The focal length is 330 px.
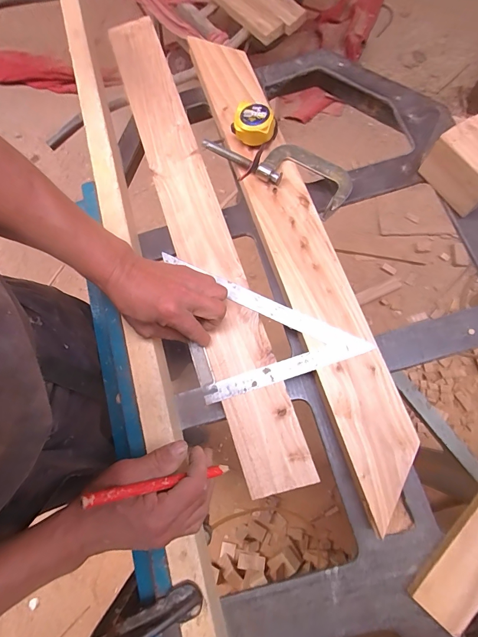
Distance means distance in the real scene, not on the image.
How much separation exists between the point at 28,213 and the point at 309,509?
111.8 centimetres

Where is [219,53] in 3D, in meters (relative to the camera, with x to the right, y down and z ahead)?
(-0.034, -0.444, 0.561)

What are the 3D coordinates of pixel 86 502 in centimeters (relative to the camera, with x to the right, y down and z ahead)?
(-12.0, 14.5, 25.3)

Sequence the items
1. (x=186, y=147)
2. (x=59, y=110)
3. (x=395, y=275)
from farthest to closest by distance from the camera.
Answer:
(x=59, y=110), (x=395, y=275), (x=186, y=147)

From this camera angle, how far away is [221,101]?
1.734ft

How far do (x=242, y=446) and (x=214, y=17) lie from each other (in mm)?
1764

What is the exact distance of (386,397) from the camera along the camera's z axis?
384 mm

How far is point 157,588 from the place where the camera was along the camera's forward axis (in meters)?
0.33

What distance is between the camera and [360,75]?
564mm

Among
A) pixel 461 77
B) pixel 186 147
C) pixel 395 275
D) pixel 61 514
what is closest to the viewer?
pixel 61 514

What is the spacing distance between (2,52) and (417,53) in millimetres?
2273

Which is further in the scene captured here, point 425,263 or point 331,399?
point 425,263

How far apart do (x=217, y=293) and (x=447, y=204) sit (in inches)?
14.45

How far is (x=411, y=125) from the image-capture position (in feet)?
1.76

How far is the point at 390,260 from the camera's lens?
1.34 metres

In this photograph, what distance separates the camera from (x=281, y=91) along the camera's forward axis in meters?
0.62

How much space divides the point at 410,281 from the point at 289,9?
1.13 meters

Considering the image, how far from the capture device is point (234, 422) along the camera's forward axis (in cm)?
39.0

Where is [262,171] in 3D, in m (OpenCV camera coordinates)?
(0.032, -0.204, 0.464)

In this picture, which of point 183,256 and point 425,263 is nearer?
point 183,256

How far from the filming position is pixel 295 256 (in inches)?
17.41

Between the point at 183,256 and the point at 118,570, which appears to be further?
the point at 118,570

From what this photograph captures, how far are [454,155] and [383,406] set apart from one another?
0.33 m
